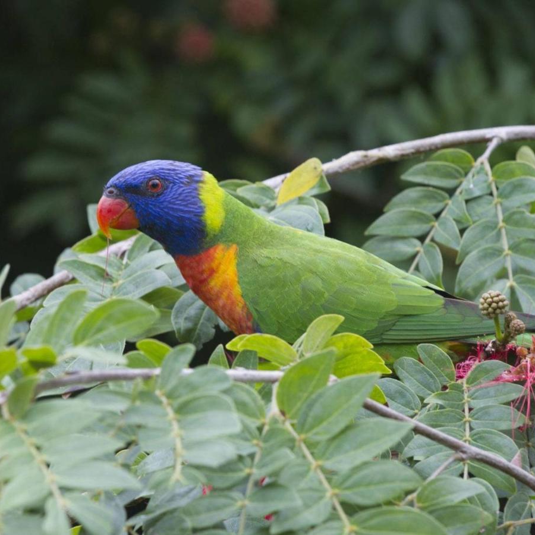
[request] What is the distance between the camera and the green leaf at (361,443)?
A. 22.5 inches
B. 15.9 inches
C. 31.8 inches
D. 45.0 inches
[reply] A
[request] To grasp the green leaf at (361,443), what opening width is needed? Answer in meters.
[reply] 0.019 meters
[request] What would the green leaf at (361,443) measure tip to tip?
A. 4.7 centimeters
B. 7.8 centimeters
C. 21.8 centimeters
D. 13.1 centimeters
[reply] A
